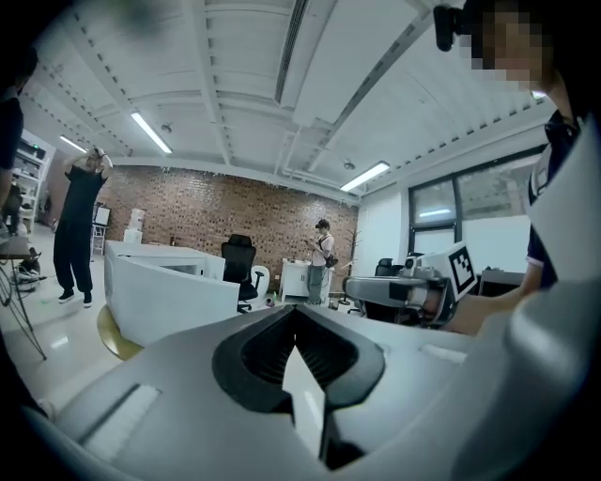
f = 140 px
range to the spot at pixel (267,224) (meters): 3.02
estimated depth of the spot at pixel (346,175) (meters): 2.98
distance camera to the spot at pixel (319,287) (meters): 2.65
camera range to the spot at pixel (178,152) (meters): 2.47
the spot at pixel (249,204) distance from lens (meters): 2.92
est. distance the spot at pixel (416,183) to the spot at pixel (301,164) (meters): 2.41
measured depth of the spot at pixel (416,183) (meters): 2.19
